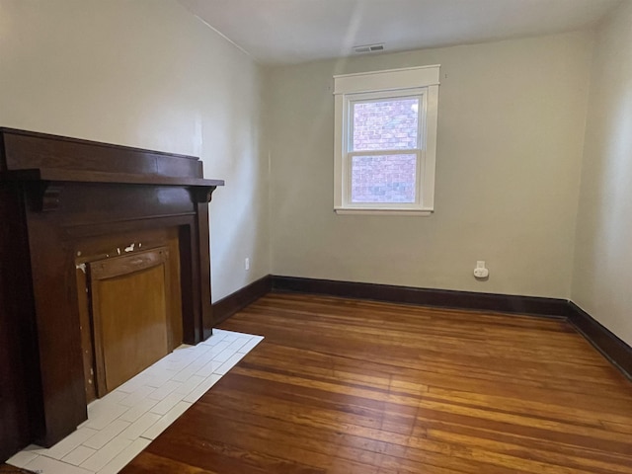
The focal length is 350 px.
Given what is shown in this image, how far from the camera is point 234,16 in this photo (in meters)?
2.61

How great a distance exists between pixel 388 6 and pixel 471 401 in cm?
263

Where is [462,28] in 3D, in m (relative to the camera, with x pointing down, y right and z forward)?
(-1.69, 1.19, 2.81)

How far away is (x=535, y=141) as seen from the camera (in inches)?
121

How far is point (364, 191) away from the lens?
3602mm

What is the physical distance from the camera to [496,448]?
1552 millimetres

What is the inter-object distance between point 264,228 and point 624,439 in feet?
10.5

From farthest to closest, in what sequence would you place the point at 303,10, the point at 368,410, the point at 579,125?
the point at 579,125
the point at 303,10
the point at 368,410

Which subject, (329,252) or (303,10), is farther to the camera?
(329,252)

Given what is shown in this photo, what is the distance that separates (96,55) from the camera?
1.88 m

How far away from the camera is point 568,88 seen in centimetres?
294

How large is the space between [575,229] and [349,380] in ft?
8.14

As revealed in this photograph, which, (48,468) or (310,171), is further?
(310,171)

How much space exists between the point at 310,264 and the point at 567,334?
2406mm

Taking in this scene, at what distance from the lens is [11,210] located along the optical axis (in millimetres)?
1422

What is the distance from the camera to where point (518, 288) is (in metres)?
3.27

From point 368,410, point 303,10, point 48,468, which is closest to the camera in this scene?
point 48,468

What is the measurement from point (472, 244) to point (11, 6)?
3541 mm

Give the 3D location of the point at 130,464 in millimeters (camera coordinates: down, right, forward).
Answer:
(957, -778, 1459)

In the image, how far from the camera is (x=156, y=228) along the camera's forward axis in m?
2.24

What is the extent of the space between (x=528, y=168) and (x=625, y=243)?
1066 mm

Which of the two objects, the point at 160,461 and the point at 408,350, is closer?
the point at 160,461

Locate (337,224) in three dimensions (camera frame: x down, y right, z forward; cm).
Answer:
(-13, 23, 374)
